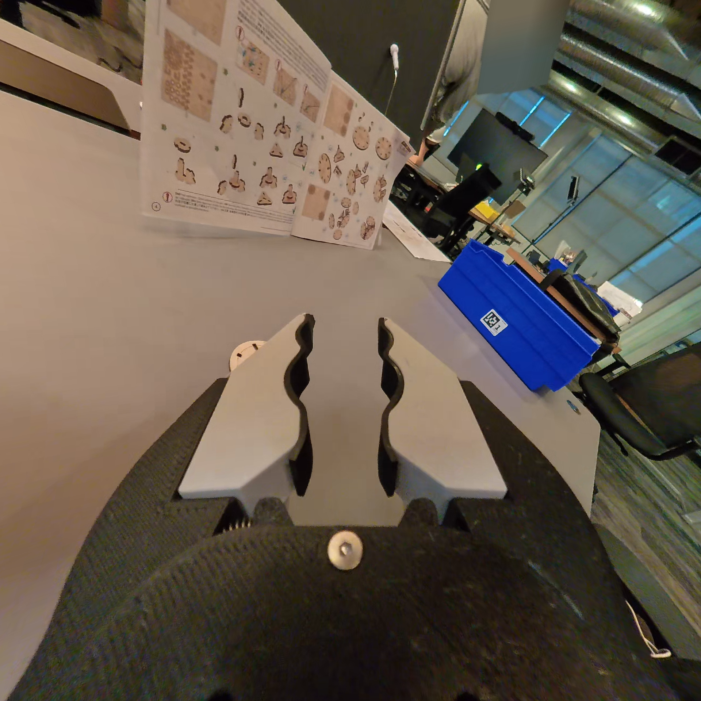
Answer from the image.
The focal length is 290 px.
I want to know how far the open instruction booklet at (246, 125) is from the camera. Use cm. 25.3 cm.
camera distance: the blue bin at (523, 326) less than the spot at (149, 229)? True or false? False.
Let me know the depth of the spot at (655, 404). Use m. 1.741 m.
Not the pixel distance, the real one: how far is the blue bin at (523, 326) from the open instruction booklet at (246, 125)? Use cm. 47.7 cm.
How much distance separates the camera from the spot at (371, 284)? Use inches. 16.4 in.
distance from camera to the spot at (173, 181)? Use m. 0.228 m.
